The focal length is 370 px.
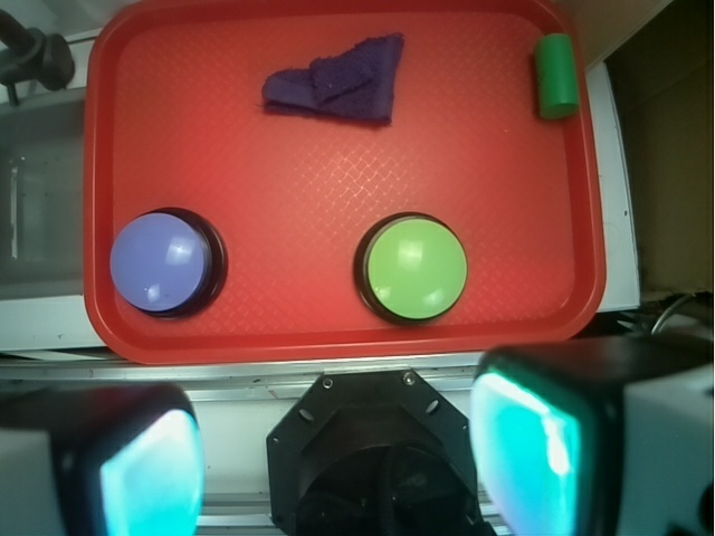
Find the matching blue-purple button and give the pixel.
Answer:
(162,261)

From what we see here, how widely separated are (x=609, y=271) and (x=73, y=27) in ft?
1.71

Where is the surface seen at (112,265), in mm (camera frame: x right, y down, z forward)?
(-169, -6, 268)

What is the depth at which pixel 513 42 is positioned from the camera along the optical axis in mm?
306

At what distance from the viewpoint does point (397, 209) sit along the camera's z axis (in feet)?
0.98

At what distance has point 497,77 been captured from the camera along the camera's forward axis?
305 mm

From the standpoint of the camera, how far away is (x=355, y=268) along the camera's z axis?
11.37 inches

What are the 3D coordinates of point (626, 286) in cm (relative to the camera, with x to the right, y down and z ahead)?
(24.9, 1.1, 30.4)

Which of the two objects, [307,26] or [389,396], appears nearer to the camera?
[389,396]

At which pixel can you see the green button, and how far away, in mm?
(417, 268), 264 mm

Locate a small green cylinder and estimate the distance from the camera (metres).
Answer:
(555,76), 0.283 metres

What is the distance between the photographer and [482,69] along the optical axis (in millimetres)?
305

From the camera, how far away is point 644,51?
0.29 meters

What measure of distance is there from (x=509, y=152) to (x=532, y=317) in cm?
13.8

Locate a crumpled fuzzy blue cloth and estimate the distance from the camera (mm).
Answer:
[335, 89], 283 mm

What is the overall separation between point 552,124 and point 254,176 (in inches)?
10.09

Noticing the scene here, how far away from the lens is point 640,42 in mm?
288

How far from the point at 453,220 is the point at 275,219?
0.14 meters

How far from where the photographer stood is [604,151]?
1.017 feet
